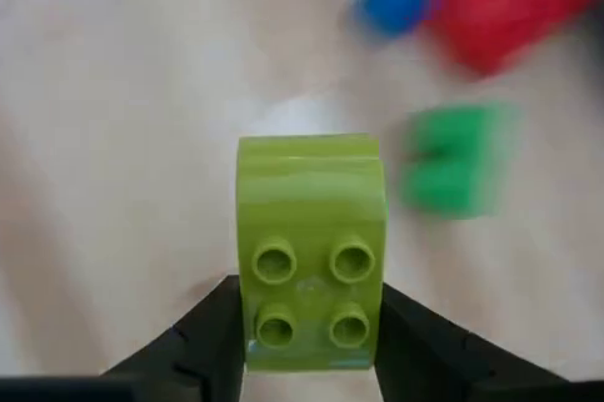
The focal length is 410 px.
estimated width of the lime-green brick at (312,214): 29 mm.
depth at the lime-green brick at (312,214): 80 mm.
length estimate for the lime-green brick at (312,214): 53 mm.
